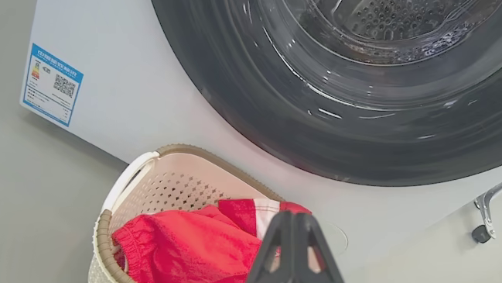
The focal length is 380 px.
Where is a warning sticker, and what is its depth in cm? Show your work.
Pixel: (52, 84)
Endpoints: (27, 72), (75, 98)
Size in the image = sqrt((75 - 27)^2 + (98 - 72)^2) = 55 px
Actual size: about 6.8 cm
Depth = focal length * actual size / size in the image = 380 * 6.8 / 55 = 47.0 cm
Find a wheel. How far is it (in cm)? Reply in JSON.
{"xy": [479, 234], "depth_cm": 116.3}
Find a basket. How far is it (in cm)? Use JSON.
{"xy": [176, 180], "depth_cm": 50.1}
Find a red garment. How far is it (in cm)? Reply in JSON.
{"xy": [190, 250], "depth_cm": 40.6}
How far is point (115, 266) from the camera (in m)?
0.334
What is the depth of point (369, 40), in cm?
42.3
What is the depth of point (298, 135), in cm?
42.4
